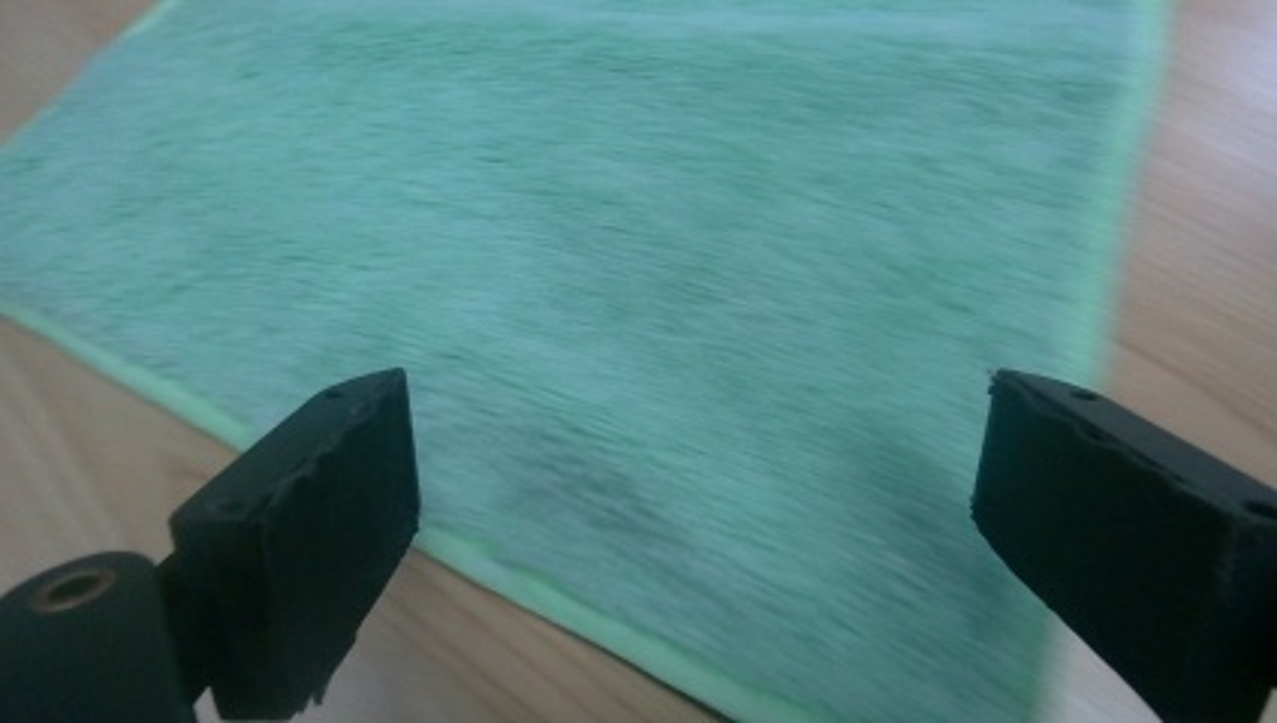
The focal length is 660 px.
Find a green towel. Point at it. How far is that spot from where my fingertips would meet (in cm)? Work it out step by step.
Where the fingertips would meet: pixel (689, 399), depth ≈ 11.2 cm
Green towel: pixel (697, 227), depth ≈ 14.3 cm
Forward = object depth - fingertip depth = 14.3 - 11.2 = 3.1 cm
Right of the fingertips ≈ 0.4 cm
Down from the fingertips ≈ -3.6 cm
Total distance = sqrt(forward^2 + right^2 + down^2) = sqrt(3.1^2 + 0.4^2 + (-3.6)^2) = 4.8 cm
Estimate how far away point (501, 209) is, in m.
0.148
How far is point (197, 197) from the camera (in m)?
0.155
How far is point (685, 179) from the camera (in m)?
0.149
